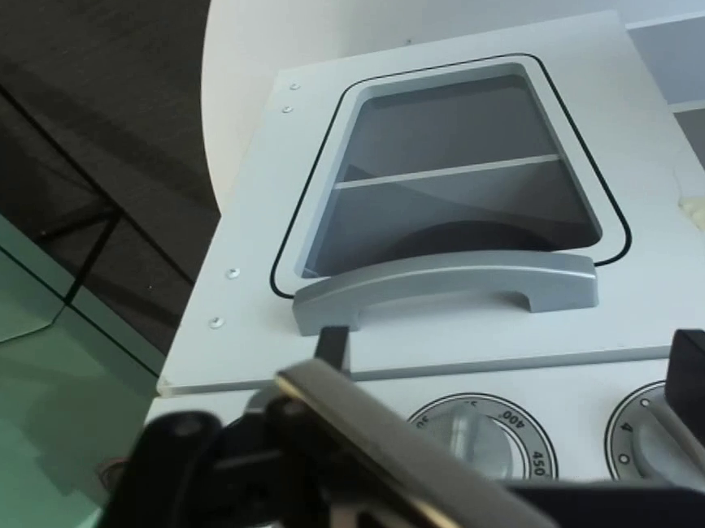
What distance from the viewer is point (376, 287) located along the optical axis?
235 millimetres

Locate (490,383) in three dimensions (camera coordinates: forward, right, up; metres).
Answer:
(0.219, 0.052, -0.045)

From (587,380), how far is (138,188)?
4.944 ft

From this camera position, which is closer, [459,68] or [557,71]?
[557,71]

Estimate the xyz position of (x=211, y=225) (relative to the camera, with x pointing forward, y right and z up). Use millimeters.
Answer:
(1617, -372, 103)

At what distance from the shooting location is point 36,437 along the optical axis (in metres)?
1.63

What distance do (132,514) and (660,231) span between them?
23.6cm

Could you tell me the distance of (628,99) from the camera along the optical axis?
1.056 ft

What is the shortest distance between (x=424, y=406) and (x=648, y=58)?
0.33m

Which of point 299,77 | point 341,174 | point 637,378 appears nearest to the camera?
point 637,378

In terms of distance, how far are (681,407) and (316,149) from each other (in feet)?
0.86

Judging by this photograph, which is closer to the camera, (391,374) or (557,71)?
(391,374)

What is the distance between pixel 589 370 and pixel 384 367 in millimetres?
78

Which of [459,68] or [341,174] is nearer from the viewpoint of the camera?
[341,174]

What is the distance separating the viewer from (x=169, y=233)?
1.66 meters

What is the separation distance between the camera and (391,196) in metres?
0.34

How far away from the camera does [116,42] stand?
1.29 metres

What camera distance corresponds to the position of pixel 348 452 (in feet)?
0.30

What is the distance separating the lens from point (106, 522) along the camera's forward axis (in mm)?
82

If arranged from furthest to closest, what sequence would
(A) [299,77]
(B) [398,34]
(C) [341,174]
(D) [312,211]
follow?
(B) [398,34]
(A) [299,77]
(C) [341,174]
(D) [312,211]

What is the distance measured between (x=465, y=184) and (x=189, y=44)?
3.592 feet

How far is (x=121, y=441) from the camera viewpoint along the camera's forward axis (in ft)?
5.29

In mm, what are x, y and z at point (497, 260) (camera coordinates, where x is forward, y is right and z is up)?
(224, 55, 1)
